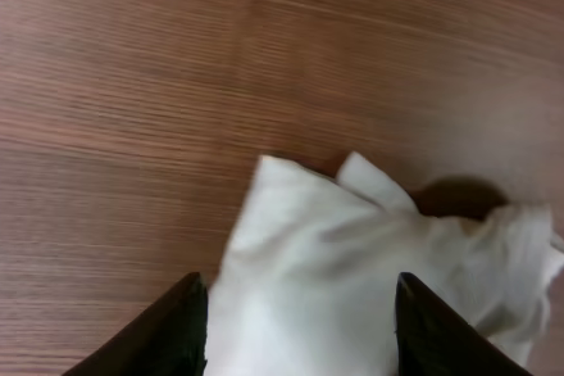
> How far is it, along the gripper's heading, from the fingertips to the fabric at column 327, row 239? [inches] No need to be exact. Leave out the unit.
5
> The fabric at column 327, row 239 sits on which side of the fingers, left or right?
right
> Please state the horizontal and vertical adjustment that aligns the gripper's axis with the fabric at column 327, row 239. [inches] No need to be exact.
1 right, 4 down
